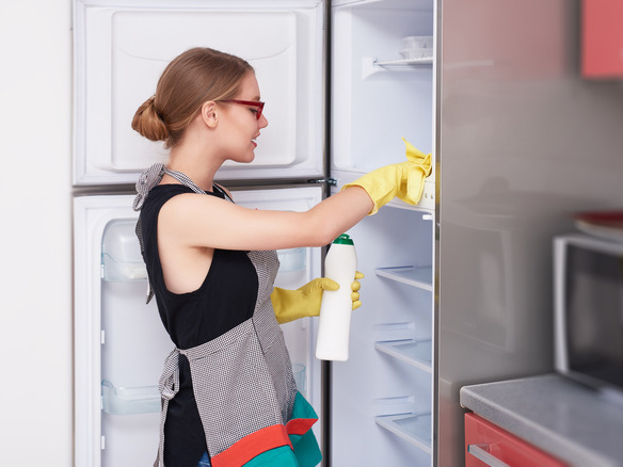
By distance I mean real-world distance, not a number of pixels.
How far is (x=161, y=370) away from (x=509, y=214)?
3.55 feet

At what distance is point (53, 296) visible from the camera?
2261mm

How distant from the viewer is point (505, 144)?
179 centimetres

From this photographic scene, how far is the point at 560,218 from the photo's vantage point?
1816 millimetres

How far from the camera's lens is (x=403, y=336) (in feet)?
8.21

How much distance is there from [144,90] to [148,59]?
0.08 m

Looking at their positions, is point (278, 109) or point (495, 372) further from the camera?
point (278, 109)

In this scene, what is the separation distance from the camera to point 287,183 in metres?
2.47

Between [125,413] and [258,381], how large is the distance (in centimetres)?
56

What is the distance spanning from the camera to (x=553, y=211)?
1.82m

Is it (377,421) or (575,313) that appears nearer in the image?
(575,313)

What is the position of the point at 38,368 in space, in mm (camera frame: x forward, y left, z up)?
(2263, 746, -370)

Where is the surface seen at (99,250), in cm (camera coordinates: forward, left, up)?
(222, 57, -4)

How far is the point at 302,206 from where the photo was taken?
95.0 inches

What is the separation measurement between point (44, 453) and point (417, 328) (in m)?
1.13

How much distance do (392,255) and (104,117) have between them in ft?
3.01

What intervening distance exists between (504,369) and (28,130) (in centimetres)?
136

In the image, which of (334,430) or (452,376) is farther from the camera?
(334,430)

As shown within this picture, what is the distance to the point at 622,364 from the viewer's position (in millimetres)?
1538

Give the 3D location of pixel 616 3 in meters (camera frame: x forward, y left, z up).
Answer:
(1.56, -0.57, 0.43)

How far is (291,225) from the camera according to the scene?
5.76 ft
